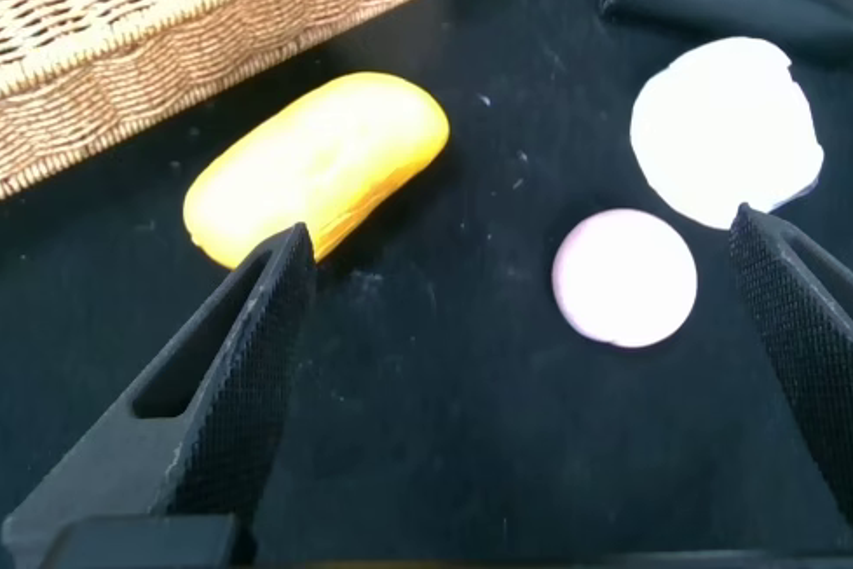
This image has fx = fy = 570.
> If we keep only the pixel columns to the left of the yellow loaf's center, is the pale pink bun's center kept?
No.
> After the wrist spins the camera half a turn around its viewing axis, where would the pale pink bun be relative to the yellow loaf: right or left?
Left.
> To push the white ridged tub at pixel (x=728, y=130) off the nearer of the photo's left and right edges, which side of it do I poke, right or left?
Left.
